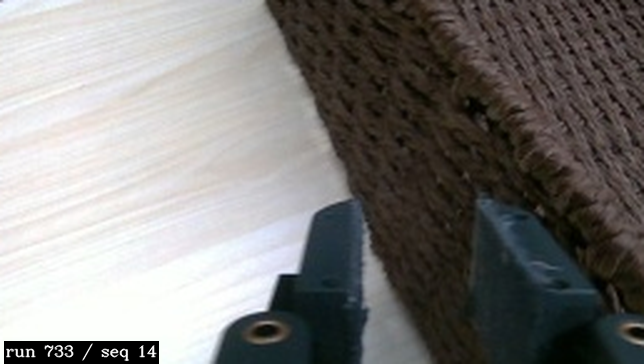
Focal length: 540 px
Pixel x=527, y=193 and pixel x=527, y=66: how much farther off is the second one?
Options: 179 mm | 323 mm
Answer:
179 mm
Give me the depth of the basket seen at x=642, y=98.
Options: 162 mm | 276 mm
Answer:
276 mm
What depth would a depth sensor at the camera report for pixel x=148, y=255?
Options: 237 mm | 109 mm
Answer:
237 mm
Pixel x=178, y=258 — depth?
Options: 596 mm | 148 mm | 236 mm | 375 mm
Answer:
236 mm
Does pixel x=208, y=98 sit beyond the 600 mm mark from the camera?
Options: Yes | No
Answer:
No
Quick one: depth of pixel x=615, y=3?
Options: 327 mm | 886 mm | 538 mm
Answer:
327 mm
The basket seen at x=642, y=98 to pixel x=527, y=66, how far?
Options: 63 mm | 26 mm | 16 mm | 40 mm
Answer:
63 mm
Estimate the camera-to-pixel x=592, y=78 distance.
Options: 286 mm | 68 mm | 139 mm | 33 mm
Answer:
286 mm
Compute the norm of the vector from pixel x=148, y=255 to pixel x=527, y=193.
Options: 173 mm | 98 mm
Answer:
173 mm
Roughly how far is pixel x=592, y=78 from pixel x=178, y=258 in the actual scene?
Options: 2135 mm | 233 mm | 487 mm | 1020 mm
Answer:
233 mm
